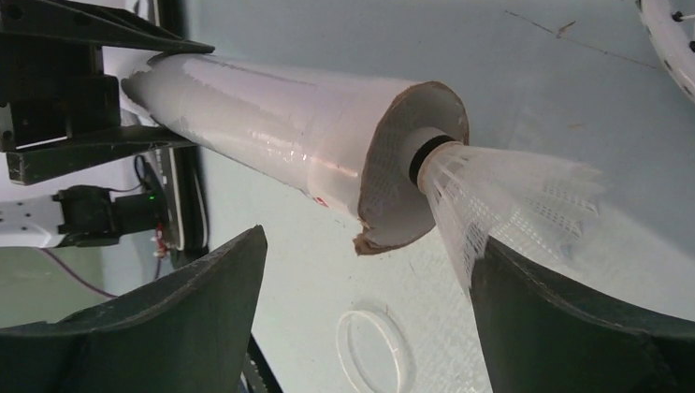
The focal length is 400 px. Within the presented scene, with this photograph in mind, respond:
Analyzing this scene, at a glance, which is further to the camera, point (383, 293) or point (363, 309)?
point (363, 309)

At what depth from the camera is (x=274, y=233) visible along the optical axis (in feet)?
1.215

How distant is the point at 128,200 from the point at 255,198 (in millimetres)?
364

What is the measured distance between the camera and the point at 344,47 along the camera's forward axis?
0.252 m

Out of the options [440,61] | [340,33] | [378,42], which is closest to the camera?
[440,61]

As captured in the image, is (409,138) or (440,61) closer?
(409,138)

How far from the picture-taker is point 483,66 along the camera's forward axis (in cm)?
17.7

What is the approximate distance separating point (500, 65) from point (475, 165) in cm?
5.8

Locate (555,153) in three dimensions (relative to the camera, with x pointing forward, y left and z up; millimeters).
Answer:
(157, -83, 17)

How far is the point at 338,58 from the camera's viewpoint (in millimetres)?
258

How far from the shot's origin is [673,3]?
0.115 meters

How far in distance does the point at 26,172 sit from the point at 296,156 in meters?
0.188

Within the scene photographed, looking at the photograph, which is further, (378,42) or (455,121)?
(378,42)

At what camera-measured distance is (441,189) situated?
0.470 ft

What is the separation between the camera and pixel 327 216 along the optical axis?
29.6 cm

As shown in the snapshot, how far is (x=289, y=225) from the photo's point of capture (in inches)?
13.61

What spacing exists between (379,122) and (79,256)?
1241mm

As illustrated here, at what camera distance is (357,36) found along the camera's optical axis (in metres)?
0.240

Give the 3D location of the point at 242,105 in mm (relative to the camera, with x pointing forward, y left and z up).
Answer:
(203, 52, 45)

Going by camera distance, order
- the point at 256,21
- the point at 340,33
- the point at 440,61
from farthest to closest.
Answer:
the point at 256,21, the point at 340,33, the point at 440,61

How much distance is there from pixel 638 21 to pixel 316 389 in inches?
13.50

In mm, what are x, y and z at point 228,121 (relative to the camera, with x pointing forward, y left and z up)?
(211, 61, 39)

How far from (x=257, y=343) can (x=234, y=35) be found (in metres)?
0.319
